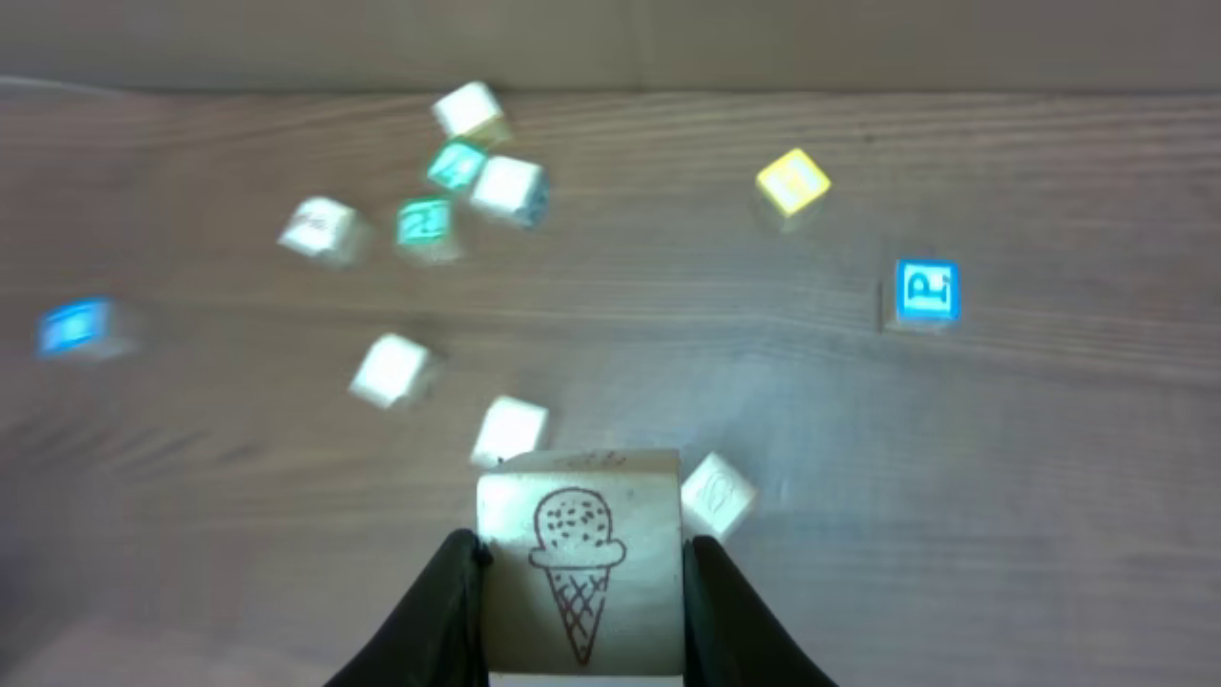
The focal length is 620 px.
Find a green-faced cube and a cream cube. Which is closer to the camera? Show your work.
Green-faced cube: pixel (455, 168), depth ≈ 37.4 cm
Cream cube: pixel (516, 420), depth ≈ 33.5 cm
Comparison: 33.5 < 37.4
Closer to the camera: cream cube
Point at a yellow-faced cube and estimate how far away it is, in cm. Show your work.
Location: (790, 182)
Opposite edges: (766, 208), (817, 168)
Span in pixels = √((817 − 766)² + (208 − 168)²) = 65 px
Real span ≈ 3.4 cm
Distance from the camera = focal length × real span ÷ span in pixels = 620 × 3.4 ÷ 65 = 32.4 cm
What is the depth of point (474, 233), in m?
0.400
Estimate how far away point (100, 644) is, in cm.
37.7
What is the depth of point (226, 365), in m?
0.409
